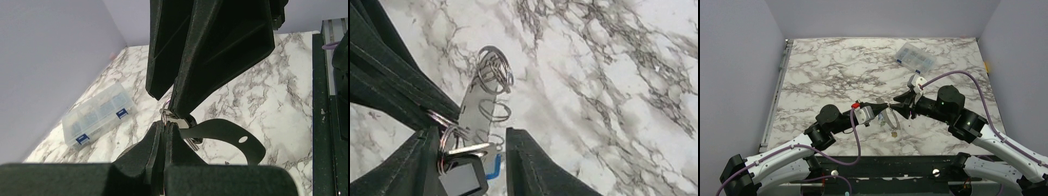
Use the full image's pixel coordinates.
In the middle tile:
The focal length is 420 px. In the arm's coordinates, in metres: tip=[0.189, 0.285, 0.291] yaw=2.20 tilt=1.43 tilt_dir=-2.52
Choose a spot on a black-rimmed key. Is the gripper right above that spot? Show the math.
Black-rimmed key: at (462, 181)
Spot straight below the gripper: (471, 151)
Offset right in the picture ≈ -0.003 m
Offset up in the picture ≈ -0.009 m
Picture right, in the arm's axes = (cos(yaw), sin(yaw)) = (cos(2.20), sin(2.20)) = (-0.589, 0.808)
Picture up, in the arm's axes = (-sin(yaw), cos(yaw)) = (-0.808, -0.589)
Move = offset right × picture right + offset up × picture up = -0.003 × (-0.589, 0.808) + (-0.009) × (-0.808, -0.589) = (0.009, 0.003) m
Target = tip + move = (0.189, 0.285) + (0.009, 0.003) = (0.198, 0.288) m
Distance to move = √(0.009² + 0.003²) = 0.009 m
Lined up (within 0.02 m)? 0.009 < 0.02, so yes
